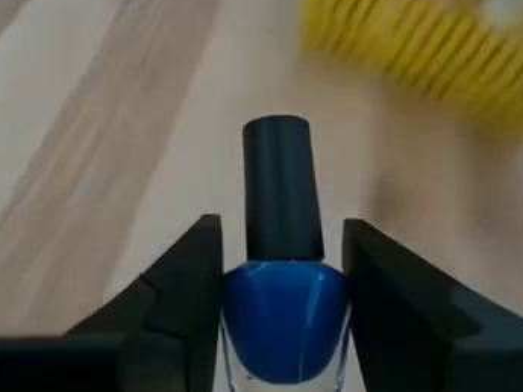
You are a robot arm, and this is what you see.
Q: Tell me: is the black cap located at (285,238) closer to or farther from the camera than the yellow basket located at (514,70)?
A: closer
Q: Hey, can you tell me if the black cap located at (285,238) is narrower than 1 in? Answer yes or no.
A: Yes
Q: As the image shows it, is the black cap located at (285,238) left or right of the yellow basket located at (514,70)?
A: left
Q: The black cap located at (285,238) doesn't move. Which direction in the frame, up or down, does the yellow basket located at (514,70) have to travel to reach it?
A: down
